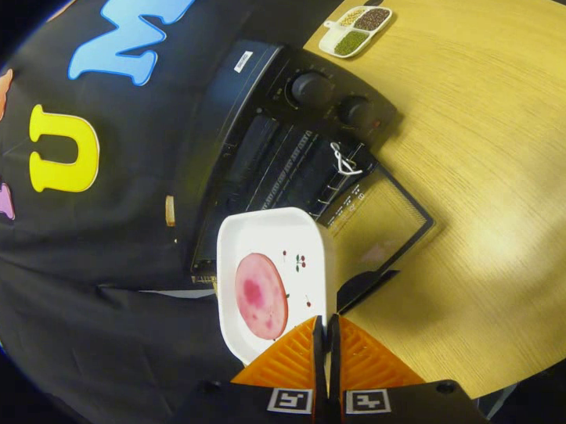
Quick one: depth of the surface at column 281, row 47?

149 millimeters

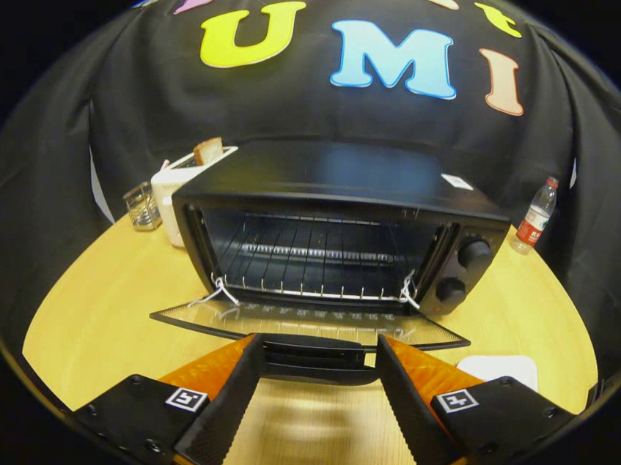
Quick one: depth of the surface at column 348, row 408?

173 millimeters

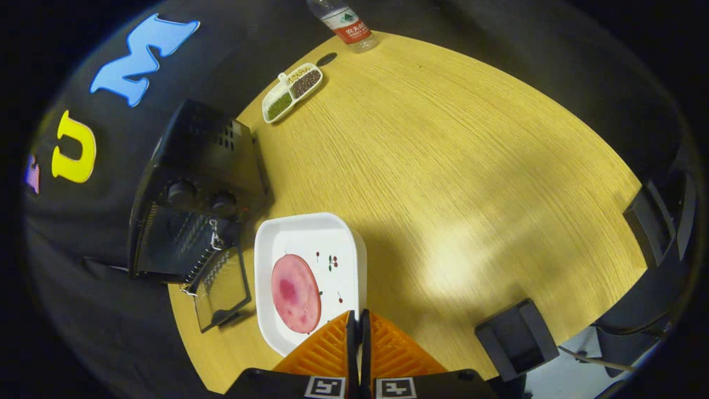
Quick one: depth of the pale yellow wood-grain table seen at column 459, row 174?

177 millimeters

